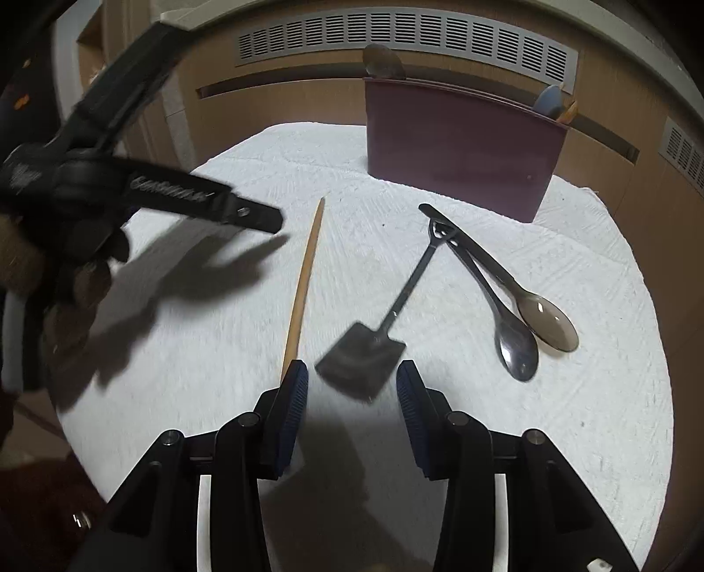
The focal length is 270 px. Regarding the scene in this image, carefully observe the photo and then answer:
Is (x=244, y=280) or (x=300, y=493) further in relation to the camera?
(x=244, y=280)

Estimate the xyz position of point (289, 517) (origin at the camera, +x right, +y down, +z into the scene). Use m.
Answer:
(-0.025, 0.090, 0.082)

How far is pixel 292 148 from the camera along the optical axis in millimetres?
326

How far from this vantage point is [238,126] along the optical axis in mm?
463

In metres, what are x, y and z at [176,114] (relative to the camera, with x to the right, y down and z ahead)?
(-0.418, -0.442, 0.440)

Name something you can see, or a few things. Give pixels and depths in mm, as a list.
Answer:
- bin (458,145): 192 mm
- stick (304,282): 165 mm

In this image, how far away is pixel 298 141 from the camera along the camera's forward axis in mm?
348

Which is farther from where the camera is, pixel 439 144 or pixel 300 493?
pixel 439 144

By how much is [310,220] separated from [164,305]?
0.13 meters

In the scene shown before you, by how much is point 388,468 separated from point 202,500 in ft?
0.28

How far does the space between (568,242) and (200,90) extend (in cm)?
72.9

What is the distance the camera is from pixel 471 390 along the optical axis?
11.7cm

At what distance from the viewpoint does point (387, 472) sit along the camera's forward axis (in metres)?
0.10

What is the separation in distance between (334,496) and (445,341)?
94mm

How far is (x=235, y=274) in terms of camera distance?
0.17 m

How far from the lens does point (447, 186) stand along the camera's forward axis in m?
0.23

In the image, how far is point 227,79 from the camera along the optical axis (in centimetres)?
37.5
